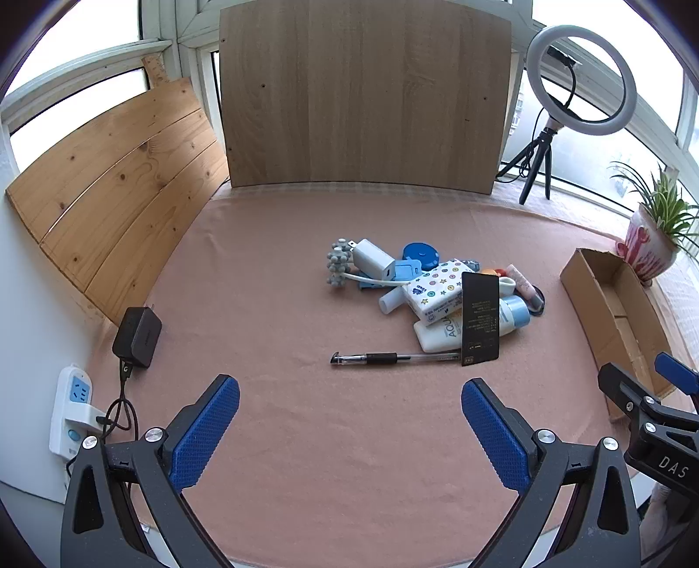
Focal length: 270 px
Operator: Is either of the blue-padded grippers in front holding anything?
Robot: no, they're empty
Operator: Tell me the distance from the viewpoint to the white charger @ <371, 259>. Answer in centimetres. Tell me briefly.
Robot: Close to 29.0 centimeters.
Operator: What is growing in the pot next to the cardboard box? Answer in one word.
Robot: plant
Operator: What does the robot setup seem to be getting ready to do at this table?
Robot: sort or pack small items
